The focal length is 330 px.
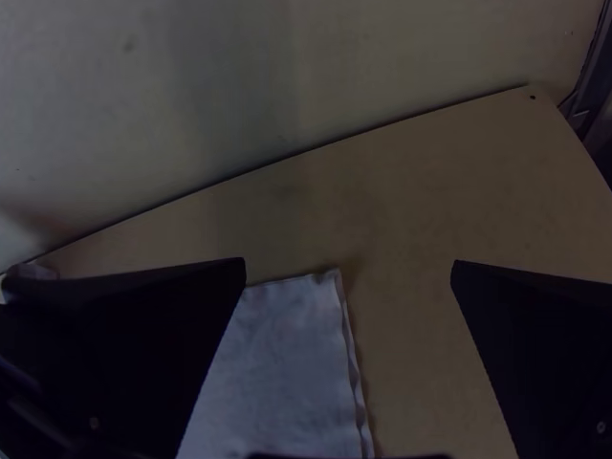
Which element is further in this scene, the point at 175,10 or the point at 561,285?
the point at 175,10

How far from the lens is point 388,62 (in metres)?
0.266

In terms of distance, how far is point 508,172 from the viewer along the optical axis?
0.263 m

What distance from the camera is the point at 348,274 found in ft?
0.918

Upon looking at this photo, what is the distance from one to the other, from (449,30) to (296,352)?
316 mm

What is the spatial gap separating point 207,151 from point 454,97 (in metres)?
0.276

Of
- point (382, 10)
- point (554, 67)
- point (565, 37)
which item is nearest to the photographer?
point (382, 10)

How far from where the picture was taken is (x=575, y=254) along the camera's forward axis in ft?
0.711

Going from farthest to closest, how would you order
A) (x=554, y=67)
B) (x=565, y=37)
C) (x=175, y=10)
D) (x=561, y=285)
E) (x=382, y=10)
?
(x=554, y=67)
(x=565, y=37)
(x=382, y=10)
(x=175, y=10)
(x=561, y=285)

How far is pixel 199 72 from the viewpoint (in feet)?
0.814

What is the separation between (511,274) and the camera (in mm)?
72

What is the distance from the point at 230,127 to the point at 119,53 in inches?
5.37

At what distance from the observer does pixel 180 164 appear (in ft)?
1.143

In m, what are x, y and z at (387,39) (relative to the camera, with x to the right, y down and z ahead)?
(0.067, -0.163, 0.242)

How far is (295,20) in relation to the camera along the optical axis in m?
0.218

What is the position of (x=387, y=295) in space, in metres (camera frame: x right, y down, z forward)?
(0.066, 0.056, 0.263)

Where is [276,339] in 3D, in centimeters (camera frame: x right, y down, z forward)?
(-2.7, 9.7, 27.7)

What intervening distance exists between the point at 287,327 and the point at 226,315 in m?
0.190

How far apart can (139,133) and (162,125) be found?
2.9 centimetres

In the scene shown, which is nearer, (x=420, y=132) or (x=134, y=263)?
(x=420, y=132)

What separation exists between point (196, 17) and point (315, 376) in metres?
0.298

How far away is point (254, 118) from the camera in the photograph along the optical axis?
1.005 ft
